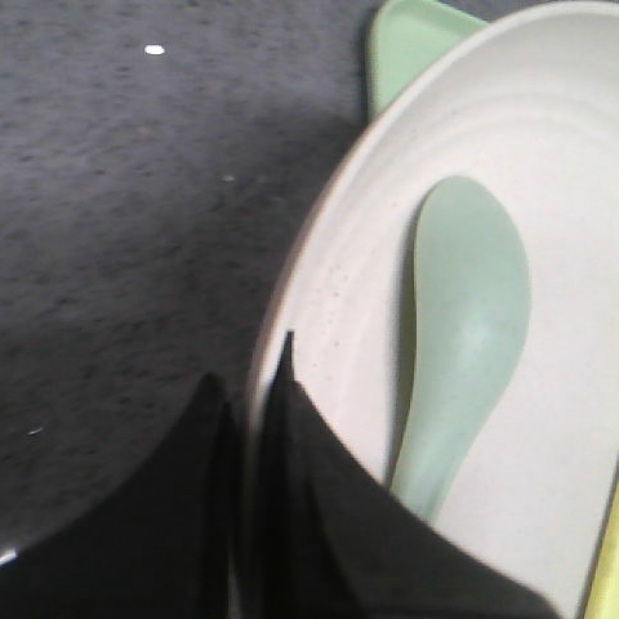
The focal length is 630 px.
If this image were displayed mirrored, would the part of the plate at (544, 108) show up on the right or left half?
Left.

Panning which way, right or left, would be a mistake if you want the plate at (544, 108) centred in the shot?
Left.

